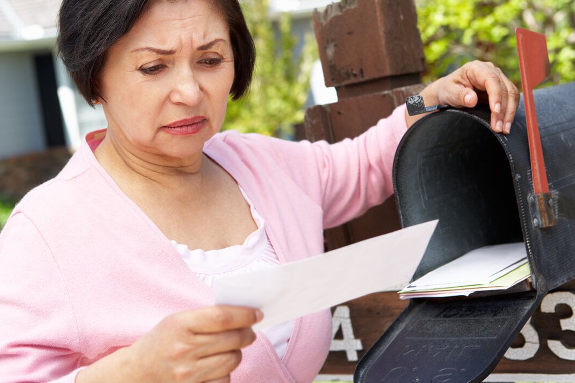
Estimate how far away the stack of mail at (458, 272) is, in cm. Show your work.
Edges: (398, 291), (530, 268)
Physical span ≈ 30.1 cm
Span in pixels = √((530 − 398)² + (291 − 268)²) = 134 px
Focal length ≈ 730 px
Depth = focal length × physical span / span in pixels = 730 × 30.1 / 134 = 164.0 cm
